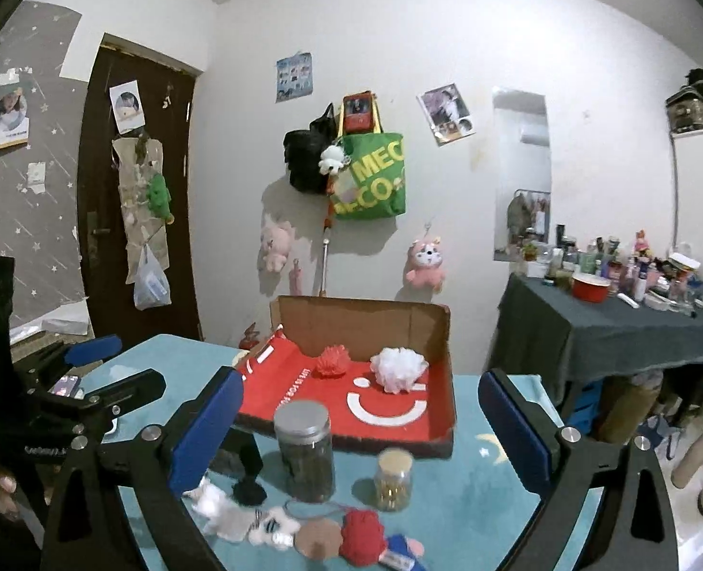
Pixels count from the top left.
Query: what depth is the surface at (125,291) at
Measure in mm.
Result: 1176 mm
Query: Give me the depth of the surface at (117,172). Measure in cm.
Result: 102.5 cm
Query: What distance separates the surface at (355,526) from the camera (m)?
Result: 0.225 m
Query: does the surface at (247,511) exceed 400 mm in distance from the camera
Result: No
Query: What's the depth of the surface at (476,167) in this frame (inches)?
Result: 47.8 in
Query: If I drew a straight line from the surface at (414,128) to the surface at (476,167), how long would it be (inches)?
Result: 13.6 in
